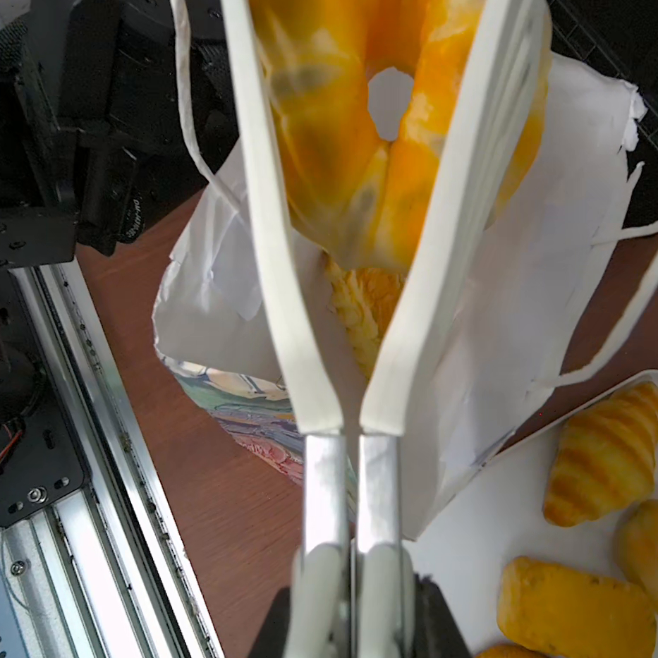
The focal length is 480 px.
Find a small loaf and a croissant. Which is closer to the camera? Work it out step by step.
Small loaf: pixel (579, 615), depth ~ 34.8 cm
Croissant: pixel (603, 471), depth ~ 38.4 cm
Depths: 34.8 < 38.4
Closer to the camera: small loaf
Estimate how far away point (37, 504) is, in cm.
36.3
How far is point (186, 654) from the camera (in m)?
0.361
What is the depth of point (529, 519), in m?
0.407
